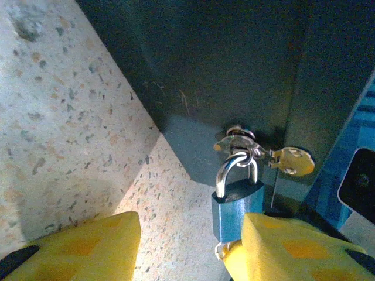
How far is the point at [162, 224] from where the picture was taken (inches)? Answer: 5.7 inches.
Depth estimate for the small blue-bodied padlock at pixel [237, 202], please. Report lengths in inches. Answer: 3.8 inches.
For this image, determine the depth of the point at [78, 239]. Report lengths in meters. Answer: 0.069 meters.
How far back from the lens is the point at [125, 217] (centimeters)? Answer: 8.3 centimeters.
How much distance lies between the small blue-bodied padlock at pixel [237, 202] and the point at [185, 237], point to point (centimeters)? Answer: 10.8 centimeters.
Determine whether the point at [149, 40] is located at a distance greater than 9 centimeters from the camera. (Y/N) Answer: N.
